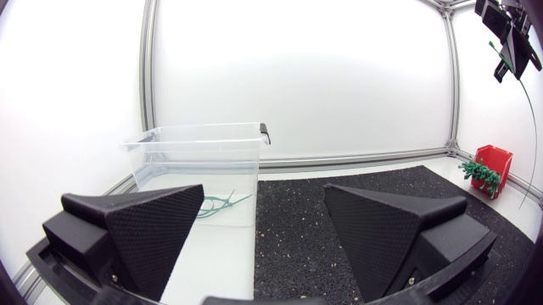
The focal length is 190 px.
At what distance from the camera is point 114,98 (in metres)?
0.40

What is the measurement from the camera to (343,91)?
1.947 feet

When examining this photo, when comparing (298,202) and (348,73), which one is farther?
(348,73)

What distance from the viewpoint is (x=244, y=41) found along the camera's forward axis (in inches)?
21.64

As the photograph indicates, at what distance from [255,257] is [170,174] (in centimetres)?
21.0

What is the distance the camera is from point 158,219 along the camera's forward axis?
6.9 cm

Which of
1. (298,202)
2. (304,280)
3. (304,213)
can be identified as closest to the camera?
(304,280)

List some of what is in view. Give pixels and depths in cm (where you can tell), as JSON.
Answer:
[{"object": "red box", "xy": [494, 161]}, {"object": "bin", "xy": [204, 157], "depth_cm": 29.9}]

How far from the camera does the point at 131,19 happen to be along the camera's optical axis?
40.9 centimetres

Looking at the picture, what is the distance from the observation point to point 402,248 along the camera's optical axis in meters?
0.04

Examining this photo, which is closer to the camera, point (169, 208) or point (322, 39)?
point (169, 208)

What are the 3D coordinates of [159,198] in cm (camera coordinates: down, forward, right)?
(2.6, 7.1, -4.5)

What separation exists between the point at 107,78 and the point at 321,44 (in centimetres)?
64.7

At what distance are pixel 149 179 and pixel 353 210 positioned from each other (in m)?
0.36

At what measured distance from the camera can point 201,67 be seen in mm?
564

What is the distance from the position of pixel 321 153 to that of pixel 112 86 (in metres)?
0.69

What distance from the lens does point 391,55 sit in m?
0.56

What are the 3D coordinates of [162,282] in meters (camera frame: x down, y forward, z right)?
(0.070, 0.064, -0.049)
